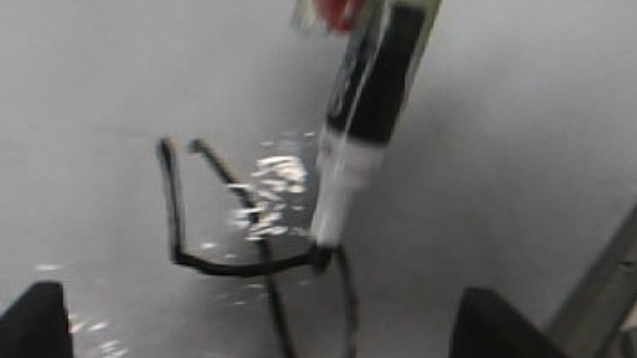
fingertips → the marker at column 389, row 31 = 7cm
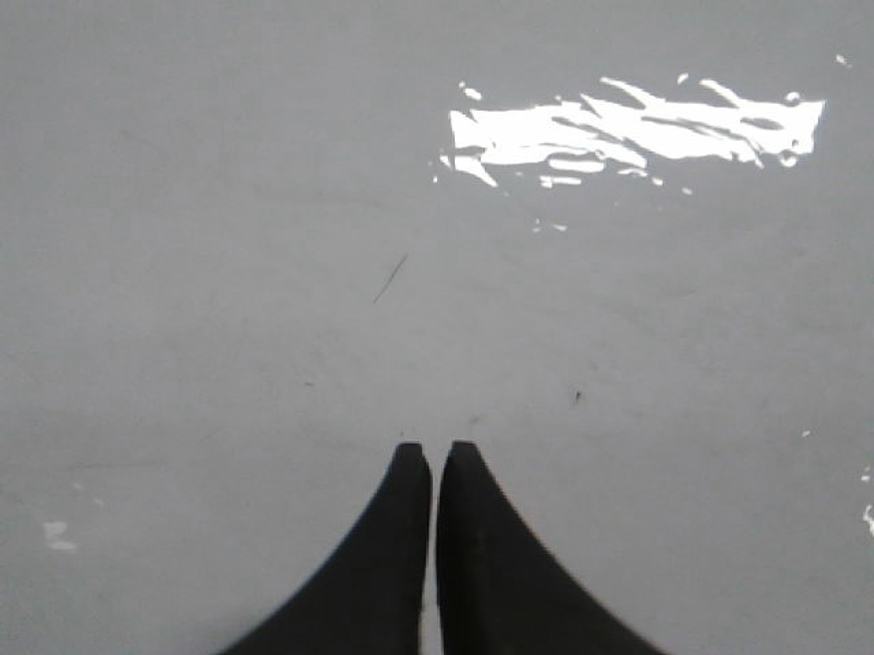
fingertips → the small dark scratch at column 392, row 277 = 10cm
